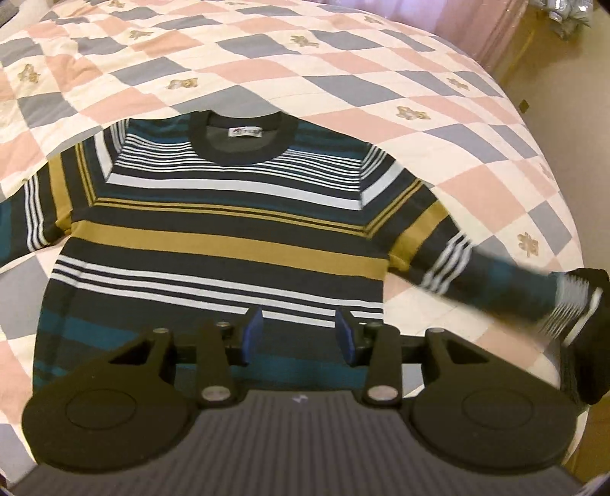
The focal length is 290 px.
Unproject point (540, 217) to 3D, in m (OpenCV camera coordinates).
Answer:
(0.523, -0.059, 0.456)

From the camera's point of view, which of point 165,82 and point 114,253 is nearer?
point 114,253

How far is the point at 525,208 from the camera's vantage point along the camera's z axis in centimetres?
44.5

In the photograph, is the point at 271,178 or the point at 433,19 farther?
the point at 433,19

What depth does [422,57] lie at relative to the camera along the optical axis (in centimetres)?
69.9

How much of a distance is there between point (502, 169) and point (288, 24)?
2.230 ft

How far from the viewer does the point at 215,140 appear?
419 millimetres

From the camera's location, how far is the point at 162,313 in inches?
11.33

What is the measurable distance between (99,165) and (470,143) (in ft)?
2.229

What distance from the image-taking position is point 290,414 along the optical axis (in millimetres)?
55

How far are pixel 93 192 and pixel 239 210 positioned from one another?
0.772 feet

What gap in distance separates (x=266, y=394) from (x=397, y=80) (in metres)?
0.739

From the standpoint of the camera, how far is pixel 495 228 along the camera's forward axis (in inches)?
16.37

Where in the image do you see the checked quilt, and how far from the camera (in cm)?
[343, 76], 56.4 cm

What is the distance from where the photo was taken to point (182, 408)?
0.053m

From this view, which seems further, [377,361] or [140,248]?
[140,248]

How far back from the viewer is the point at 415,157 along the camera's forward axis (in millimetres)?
443

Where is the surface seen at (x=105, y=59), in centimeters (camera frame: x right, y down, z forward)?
(-49.8, -47.3, 48.3)
